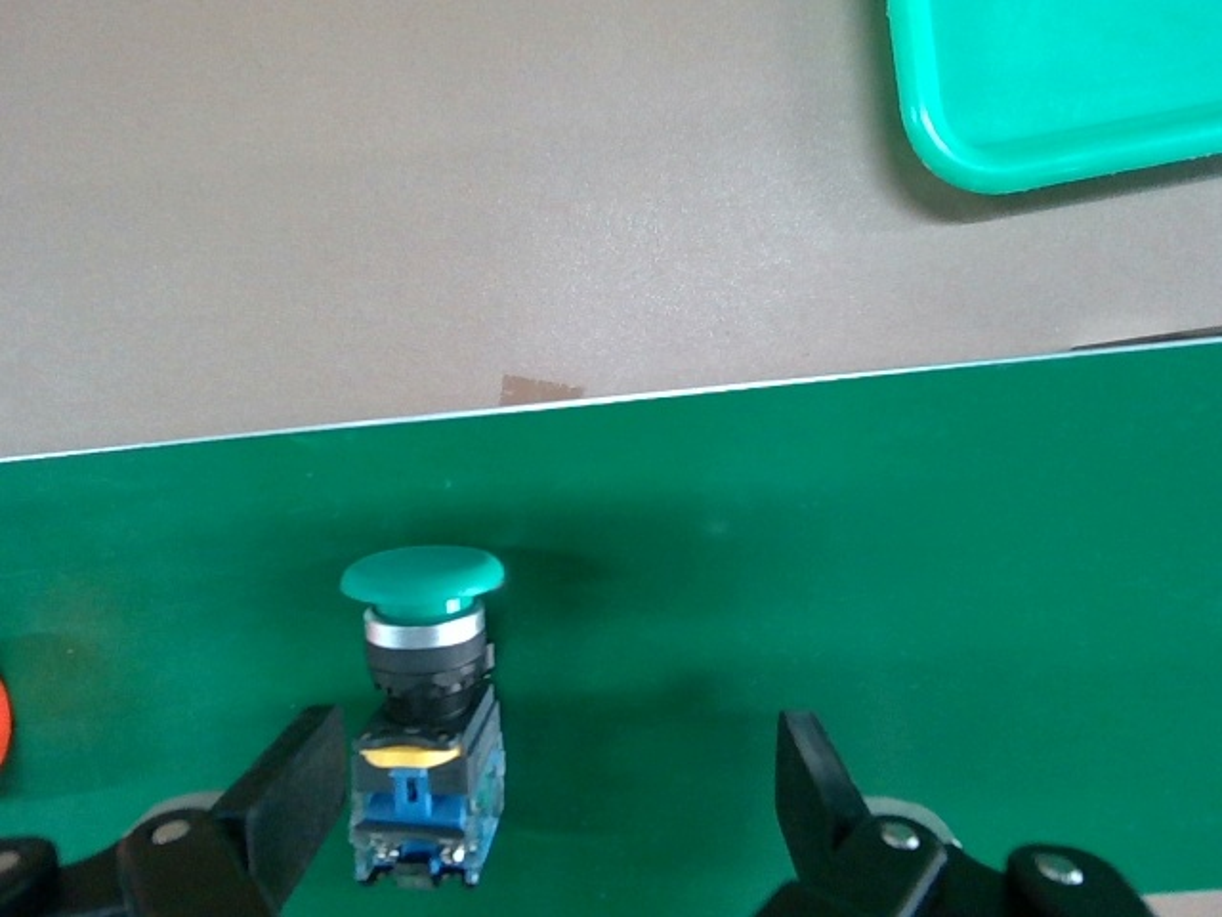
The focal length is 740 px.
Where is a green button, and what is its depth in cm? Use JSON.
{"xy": [426, 583], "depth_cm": 17.2}
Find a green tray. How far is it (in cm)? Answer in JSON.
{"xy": [1024, 94], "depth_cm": 24.8}
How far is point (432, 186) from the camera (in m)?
0.258
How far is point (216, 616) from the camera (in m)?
0.196
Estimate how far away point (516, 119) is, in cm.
25.6
